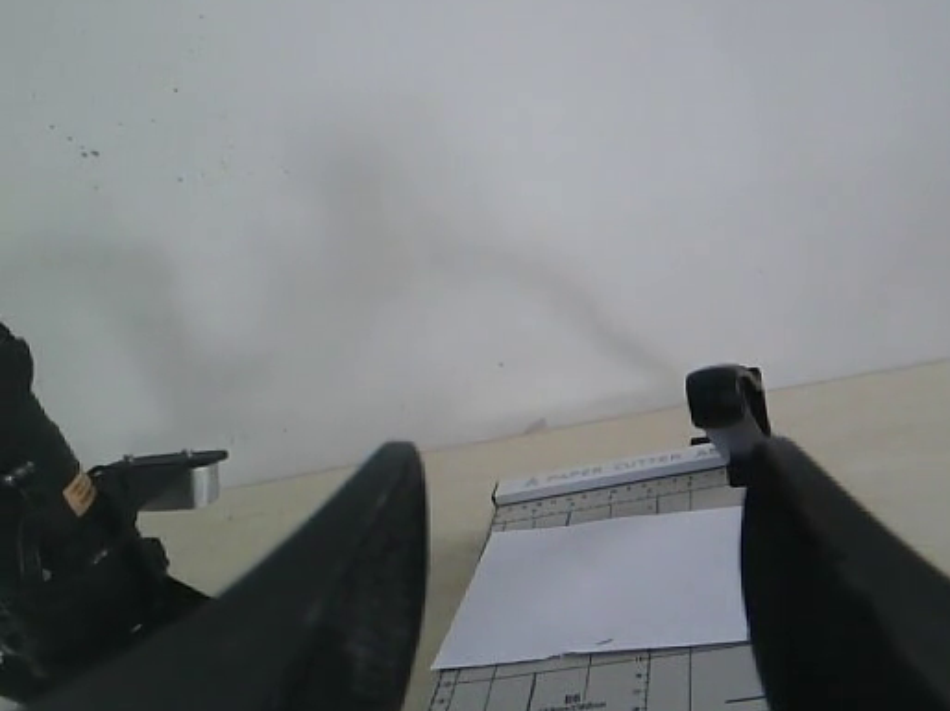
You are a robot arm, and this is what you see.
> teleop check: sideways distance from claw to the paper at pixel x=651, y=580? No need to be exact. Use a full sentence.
To line the gripper up with the paper at pixel x=651, y=580, it needs to move 38 mm to the right.
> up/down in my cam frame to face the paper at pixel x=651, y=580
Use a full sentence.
Judging by the wrist camera, the tool tip reaches alignment with the paper at pixel x=651, y=580 by moving down.
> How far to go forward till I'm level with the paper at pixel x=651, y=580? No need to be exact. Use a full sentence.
For the fingertips to be even with the paper at pixel x=651, y=580, the arm must advance 306 mm.
